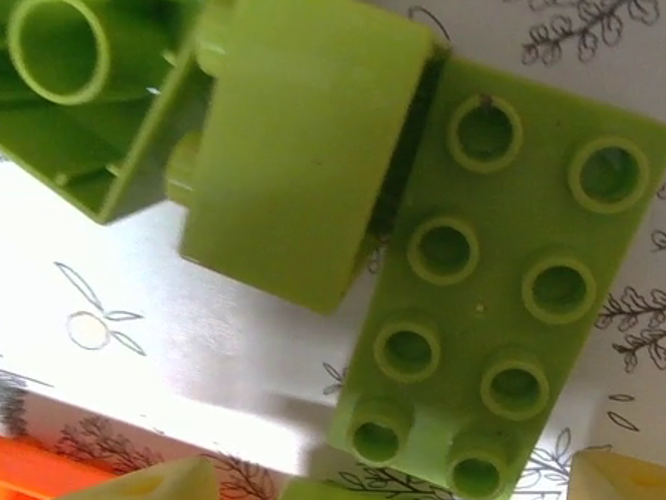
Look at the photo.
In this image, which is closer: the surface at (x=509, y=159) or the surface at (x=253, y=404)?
the surface at (x=509, y=159)
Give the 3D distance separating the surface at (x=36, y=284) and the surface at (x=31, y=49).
2.0 inches
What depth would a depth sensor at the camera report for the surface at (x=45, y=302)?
4.4 inches
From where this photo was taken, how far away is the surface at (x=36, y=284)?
4.4 inches
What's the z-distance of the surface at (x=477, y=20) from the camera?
3.1 inches
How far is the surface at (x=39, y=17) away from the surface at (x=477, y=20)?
2.2 inches
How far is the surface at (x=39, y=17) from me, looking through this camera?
2.9 inches
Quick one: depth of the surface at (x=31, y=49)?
3.0 inches
